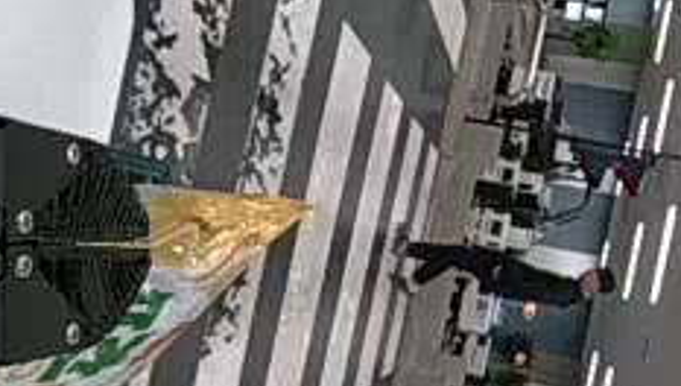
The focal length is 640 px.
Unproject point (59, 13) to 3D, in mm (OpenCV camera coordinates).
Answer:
(-217, -139, 504)

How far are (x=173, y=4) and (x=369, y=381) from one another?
4.112 meters

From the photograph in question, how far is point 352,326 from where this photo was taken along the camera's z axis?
4420mm

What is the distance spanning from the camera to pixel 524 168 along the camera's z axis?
972.3 centimetres

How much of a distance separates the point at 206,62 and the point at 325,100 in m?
1.151

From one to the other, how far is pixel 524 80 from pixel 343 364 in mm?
5672

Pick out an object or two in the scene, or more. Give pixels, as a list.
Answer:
- snack bag [226, 229]

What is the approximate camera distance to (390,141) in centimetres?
447.9

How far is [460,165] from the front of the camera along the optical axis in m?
7.275

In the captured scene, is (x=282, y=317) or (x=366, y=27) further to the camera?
(x=366, y=27)

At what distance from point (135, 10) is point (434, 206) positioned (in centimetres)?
518.1

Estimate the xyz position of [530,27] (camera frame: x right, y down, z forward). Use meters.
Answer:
(2.908, -2.516, 9.873)

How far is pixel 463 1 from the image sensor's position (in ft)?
20.005

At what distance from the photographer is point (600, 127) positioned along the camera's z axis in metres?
13.412

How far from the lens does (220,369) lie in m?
2.574

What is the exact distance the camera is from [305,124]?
2.974 m

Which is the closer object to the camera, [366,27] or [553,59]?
[366,27]

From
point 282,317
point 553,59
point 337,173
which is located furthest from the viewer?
point 553,59
